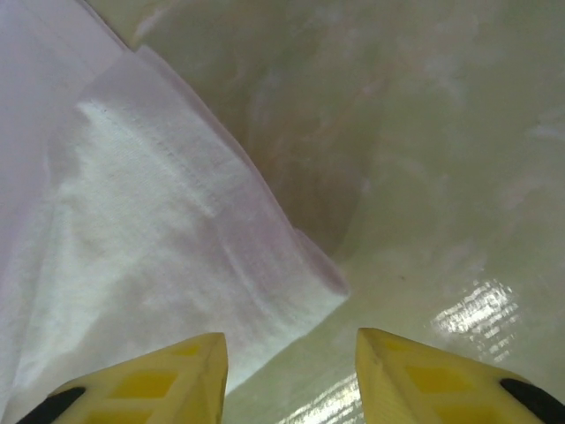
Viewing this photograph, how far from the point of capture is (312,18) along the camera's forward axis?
0.12 meters

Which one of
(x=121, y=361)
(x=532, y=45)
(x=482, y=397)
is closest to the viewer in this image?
(x=482, y=397)

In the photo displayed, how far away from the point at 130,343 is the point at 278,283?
7.0cm

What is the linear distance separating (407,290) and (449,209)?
0.03m

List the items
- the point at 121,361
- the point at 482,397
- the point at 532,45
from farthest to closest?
the point at 121,361 → the point at 532,45 → the point at 482,397

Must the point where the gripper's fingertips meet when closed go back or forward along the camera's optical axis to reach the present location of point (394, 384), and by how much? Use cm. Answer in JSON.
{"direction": "back", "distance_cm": 3.0}

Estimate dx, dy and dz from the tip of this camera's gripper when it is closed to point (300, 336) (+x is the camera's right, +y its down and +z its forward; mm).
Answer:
(4, 10, 36)

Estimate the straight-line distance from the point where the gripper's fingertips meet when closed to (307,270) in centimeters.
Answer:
3.5

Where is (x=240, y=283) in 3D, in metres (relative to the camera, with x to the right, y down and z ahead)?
(-0.017, 0.027, 0.131)

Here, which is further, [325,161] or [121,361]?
[121,361]

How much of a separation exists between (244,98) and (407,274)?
8.6cm

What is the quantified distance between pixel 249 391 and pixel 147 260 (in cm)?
6.6

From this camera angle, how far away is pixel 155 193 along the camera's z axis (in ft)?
0.43

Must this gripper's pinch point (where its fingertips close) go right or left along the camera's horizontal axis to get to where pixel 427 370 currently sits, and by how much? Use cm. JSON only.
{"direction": "right", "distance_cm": 2.8}

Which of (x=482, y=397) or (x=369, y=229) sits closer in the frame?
(x=482, y=397)

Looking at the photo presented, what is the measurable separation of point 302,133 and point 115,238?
0.282 feet

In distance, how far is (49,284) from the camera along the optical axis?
0.15 meters

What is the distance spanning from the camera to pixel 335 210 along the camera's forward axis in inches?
4.87

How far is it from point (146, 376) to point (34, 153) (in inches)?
4.82

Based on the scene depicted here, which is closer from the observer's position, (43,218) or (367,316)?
(367,316)

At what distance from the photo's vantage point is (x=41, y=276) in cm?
14.8

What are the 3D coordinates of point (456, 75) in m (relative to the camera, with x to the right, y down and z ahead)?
(0.057, -0.045, 0.113)

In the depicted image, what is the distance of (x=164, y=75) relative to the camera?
0.13 m

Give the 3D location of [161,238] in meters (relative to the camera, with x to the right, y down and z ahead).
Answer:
(-0.048, 0.010, 0.134)

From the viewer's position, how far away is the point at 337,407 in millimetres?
129

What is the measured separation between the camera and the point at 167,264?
0.443 feet

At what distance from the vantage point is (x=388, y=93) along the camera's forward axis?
4.61 inches
